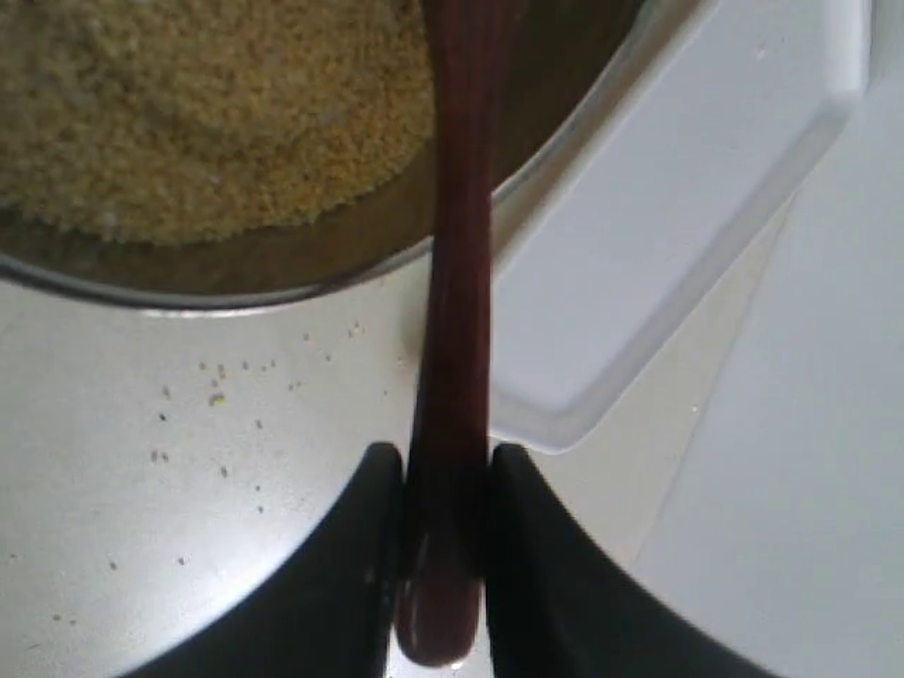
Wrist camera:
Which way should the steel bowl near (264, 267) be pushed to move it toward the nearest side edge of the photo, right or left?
left

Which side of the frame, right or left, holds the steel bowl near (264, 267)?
left

